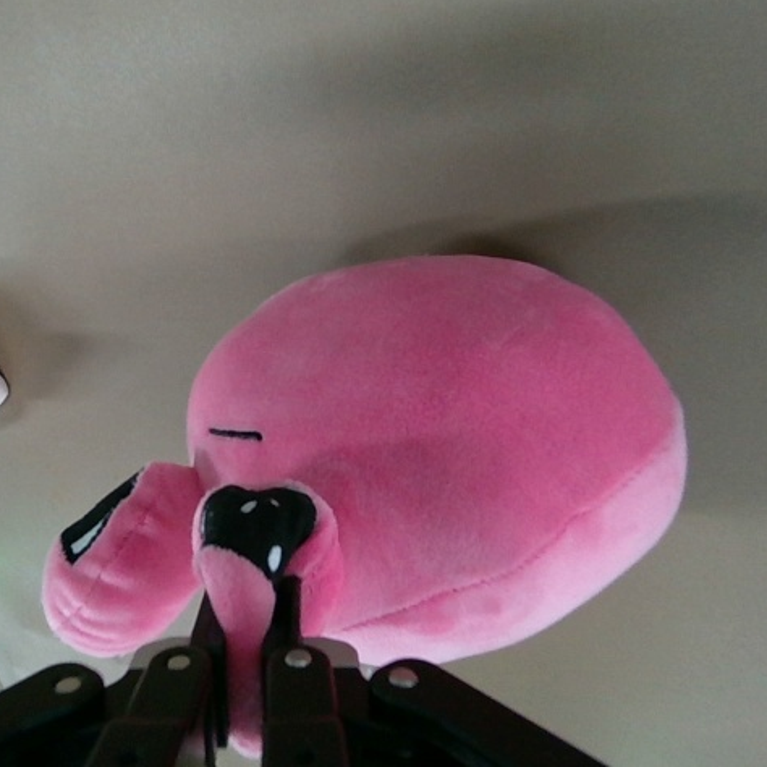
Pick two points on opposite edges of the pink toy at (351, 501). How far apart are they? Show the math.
Actual span ≈ 18.7 cm
Edge pixels: (123, 653), (622, 321)
Span in pixels = sqrt((622 - 123)^2 + (653 - 321)^2) = 599 px
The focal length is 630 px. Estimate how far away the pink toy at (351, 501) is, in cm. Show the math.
Depth = focal length * actual span / span in pixels = 630 * 18.7 / 599 = 19.7 cm
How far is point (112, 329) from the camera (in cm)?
44.0
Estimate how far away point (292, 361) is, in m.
0.21
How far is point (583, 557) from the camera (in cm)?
18.4
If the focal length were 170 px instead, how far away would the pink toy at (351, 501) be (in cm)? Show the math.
Depth = focal length * actual span / span in pixels = 170 * 18.7 / 599 = 5.3 cm
